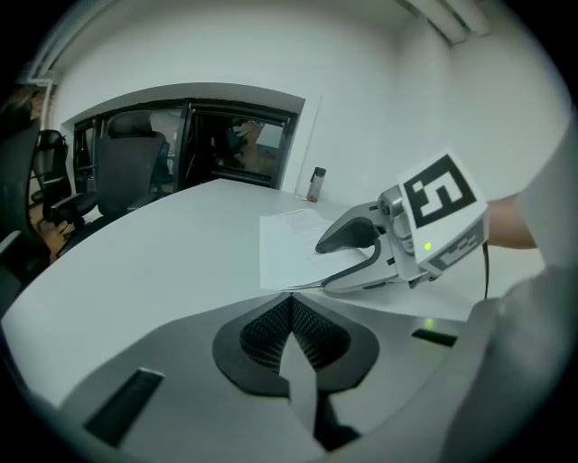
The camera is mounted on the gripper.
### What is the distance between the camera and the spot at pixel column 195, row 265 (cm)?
From the lens, the spot at pixel column 195, row 265 is about 17.3 cm away.

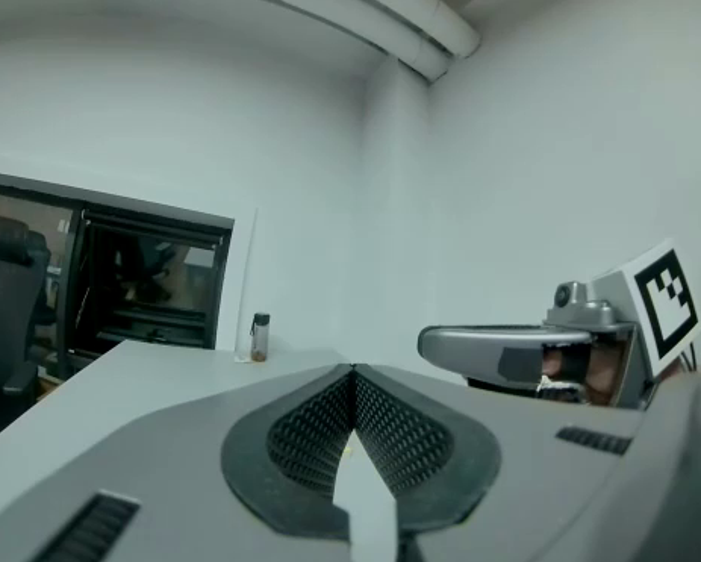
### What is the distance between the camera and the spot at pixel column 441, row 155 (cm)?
From the lens, the spot at pixel column 441, row 155 is about 101.3 cm away.

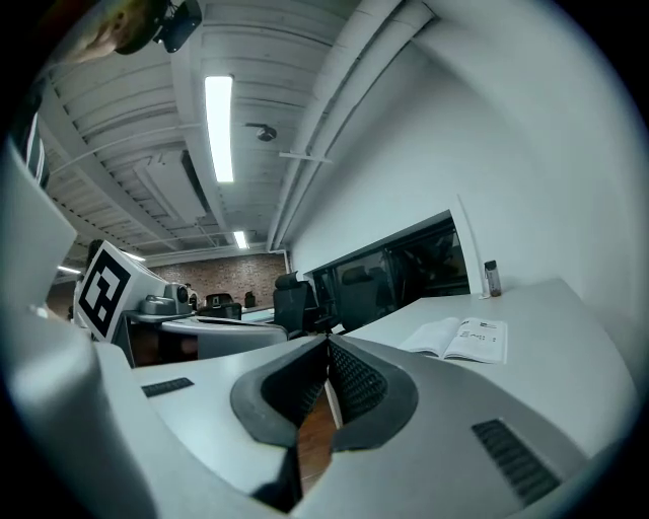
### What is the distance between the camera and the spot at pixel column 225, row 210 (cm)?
From the lens, the spot at pixel column 225, row 210 is about 274.7 cm away.

